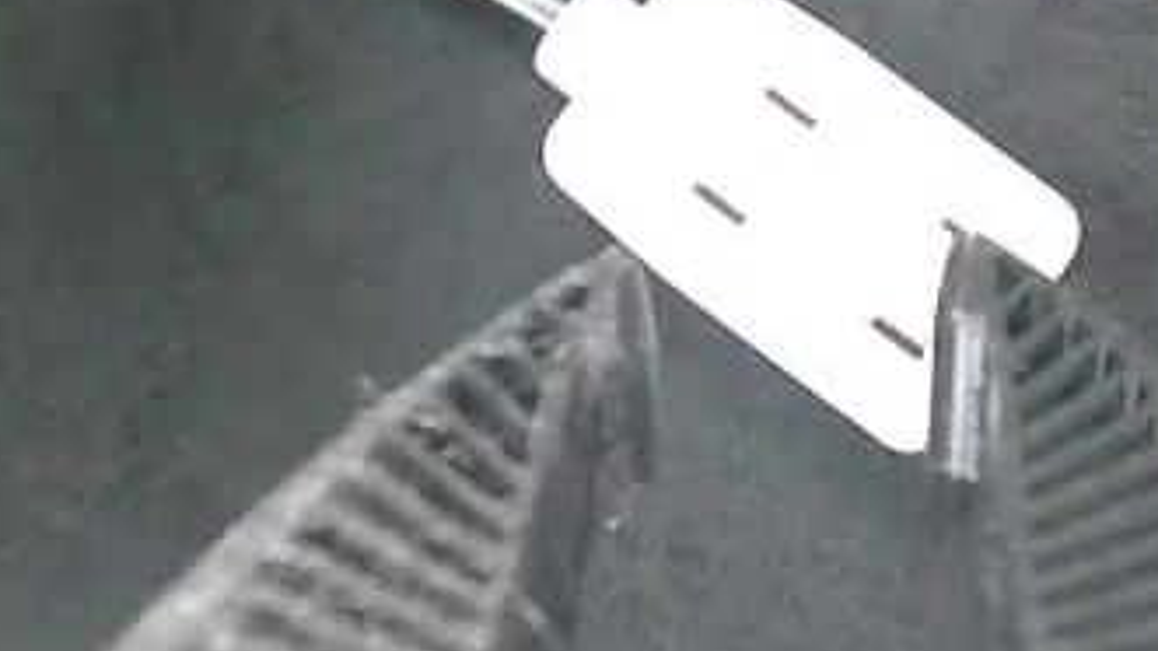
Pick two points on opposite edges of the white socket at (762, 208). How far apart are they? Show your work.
Real size ~ 3.2 cm
Edges: (694, 302), (874, 56)
Apparent size = sqrt((874 - 694)**2 + (302 - 56)**2) = 305 px
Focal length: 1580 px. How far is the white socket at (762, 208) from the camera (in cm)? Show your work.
Distance from the camera = focal length * real size / apparent size = 1580 * 3.2 / 305 = 16.6 cm
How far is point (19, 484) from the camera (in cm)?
16.9
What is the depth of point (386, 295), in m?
0.173
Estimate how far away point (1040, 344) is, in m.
0.118
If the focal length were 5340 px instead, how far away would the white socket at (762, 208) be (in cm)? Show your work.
Distance from the camera = focal length * real size / apparent size = 5340 * 3.2 / 305 = 56.0 cm
